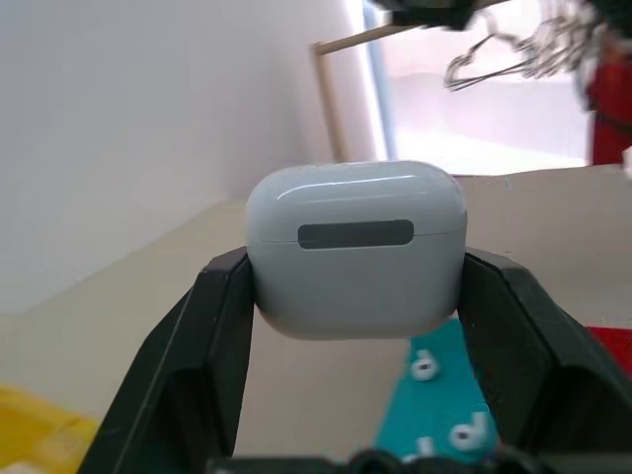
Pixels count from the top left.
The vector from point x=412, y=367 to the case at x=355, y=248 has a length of 25.2 cm.
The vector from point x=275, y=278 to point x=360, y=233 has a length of 2.2 cm.
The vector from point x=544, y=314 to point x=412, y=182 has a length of 3.6 cm.
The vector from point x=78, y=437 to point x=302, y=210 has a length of 24.5 cm.
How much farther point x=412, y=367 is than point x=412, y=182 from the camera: 22.4 cm.
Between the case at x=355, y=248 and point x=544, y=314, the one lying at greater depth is the case at x=355, y=248.
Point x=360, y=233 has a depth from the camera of 8.5 cm.
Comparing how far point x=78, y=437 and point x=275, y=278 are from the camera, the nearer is point x=275, y=278.
